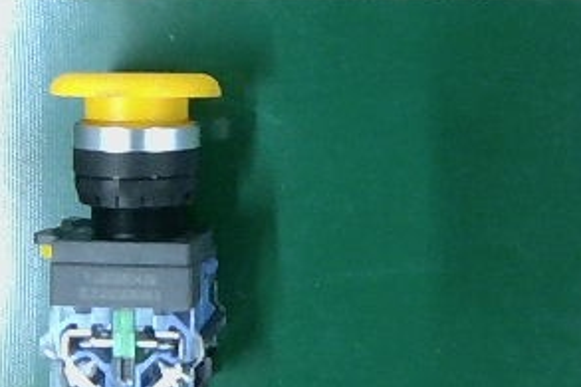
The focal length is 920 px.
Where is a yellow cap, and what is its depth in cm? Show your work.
Position in the image: (119, 98)
Edge pixels: (135, 74), (135, 124)
Apparent span = 124 - 74 = 50 px
Actual span ≈ 1.2 cm
Depth = focal length * actual span / apparent span = 920 * 1.2 / 50 = 22.1 cm
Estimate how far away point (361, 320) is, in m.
0.24
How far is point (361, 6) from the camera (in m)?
0.24
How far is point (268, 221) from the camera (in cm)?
23.9
